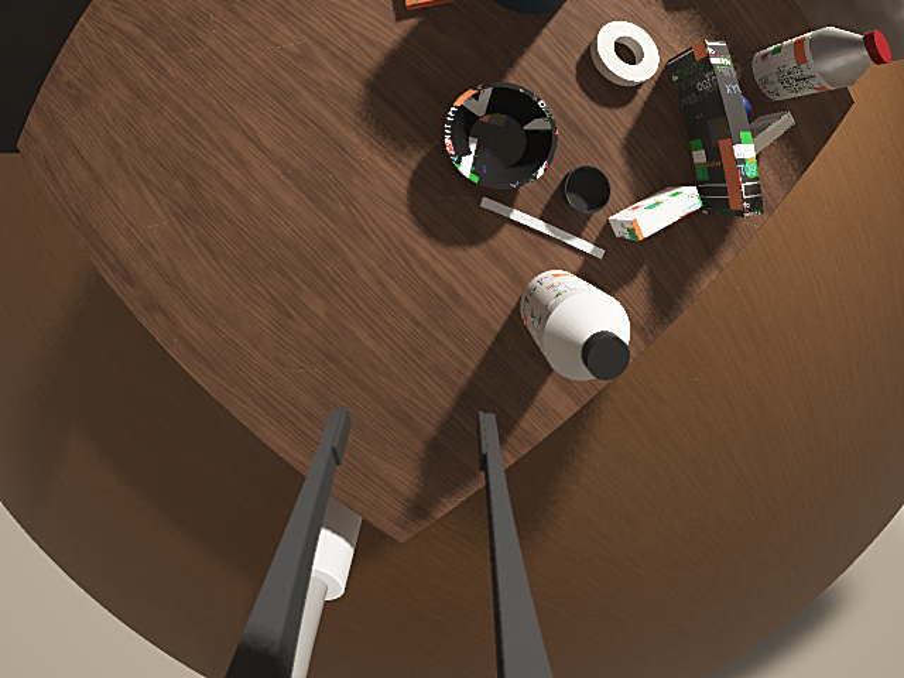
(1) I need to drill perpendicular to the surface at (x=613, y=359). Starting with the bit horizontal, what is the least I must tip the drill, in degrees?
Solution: 90
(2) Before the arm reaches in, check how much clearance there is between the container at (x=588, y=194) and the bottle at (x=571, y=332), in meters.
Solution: 0.06
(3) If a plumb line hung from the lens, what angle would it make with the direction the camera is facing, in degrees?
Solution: 19
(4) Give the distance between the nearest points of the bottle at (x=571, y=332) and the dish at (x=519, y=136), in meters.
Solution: 0.08
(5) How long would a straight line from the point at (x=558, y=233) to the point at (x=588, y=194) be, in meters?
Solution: 0.05
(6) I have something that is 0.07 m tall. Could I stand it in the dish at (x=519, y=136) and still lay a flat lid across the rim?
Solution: No.
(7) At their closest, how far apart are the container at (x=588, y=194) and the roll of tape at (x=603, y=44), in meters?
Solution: 0.10
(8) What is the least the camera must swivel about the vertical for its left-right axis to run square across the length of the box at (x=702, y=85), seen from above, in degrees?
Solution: 15
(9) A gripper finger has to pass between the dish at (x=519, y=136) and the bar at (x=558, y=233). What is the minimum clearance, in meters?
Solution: 0.02
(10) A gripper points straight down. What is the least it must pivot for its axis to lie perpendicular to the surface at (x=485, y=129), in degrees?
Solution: 0
